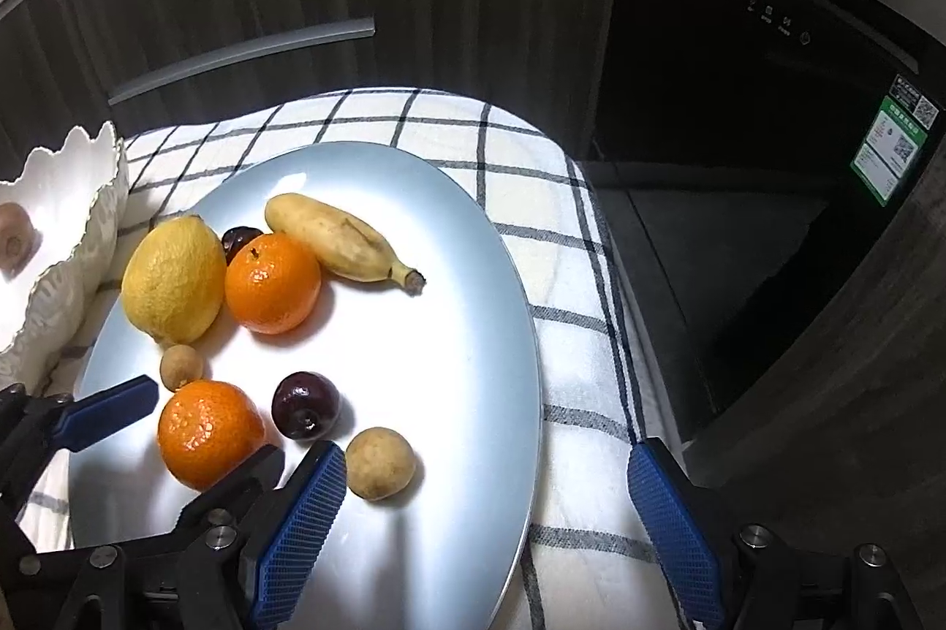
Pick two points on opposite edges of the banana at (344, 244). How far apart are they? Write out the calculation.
Physical size ≈ 2.8 cm
Endpoints: (329, 270), (360, 220)
Apparent size = √((360 - 329)² + (270 - 220)²) = 59 px
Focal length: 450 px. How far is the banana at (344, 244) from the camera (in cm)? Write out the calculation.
Depth = focal length · physical size / apparent size = 450 · 2.8 / 59 = 21.4 cm
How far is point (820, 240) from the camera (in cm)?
29.1
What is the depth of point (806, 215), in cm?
30.4
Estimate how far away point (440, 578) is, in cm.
13.8
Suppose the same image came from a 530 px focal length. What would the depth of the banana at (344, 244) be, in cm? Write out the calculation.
Depth = focal length · physical size / apparent size = 530 · 2.8 / 59 = 25.2 cm
